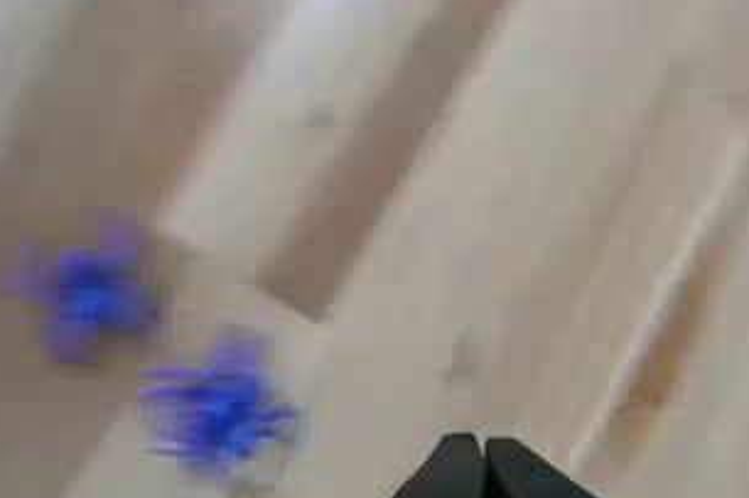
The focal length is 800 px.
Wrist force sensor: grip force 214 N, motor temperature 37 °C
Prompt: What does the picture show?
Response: A blurry view of two spiky blue-purple objects on a pale wooden surface, with the tips of a black gripper at the bottom edge.

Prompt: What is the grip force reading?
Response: The grip force reading is 214 N.

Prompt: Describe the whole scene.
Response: Pale wood with darker brown and tan streaks fills most of the view. Two blue and purple objects with spiky or petal-like edges lie at the lower left, and dark gripper tips poke in at the bottom. The whole image is blurry.

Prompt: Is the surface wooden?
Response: Yes, it looks like wood.

Prompt: Would you mind estimating how wide the Halloween decoration @ (212, 410) is?
Response: 3.0 centimeters

